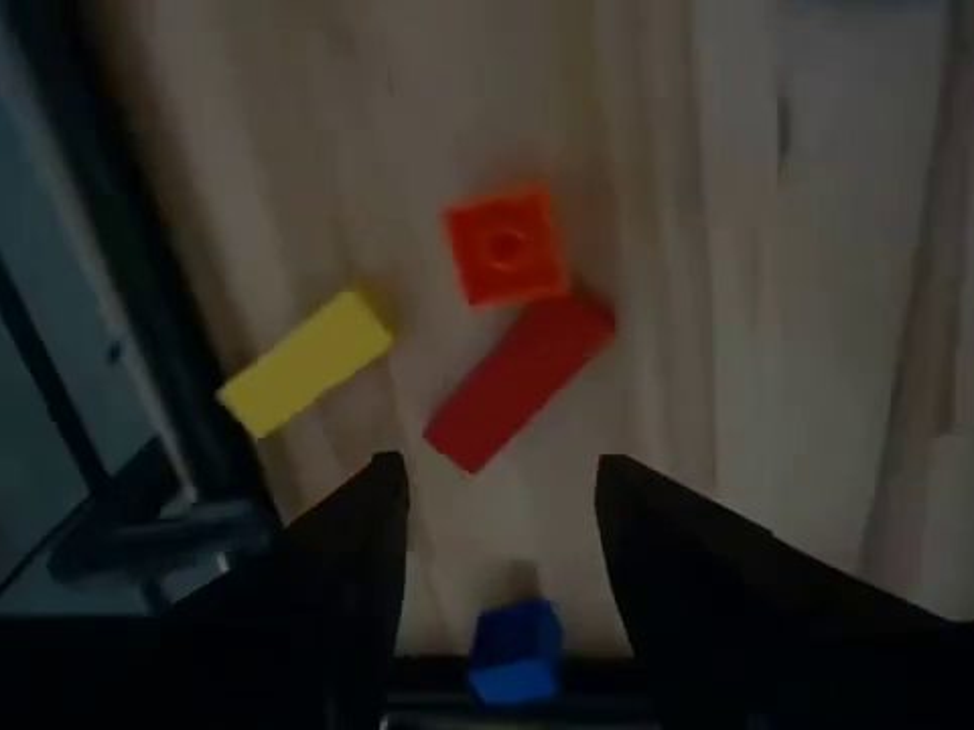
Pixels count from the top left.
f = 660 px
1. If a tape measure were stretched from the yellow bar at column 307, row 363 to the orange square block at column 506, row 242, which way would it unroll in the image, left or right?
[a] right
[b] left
a
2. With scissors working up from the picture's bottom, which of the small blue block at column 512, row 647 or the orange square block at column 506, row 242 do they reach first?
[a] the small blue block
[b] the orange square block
a
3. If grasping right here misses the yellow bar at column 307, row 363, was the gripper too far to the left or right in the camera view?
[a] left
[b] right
b
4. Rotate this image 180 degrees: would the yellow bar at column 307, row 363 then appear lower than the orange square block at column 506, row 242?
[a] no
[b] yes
a
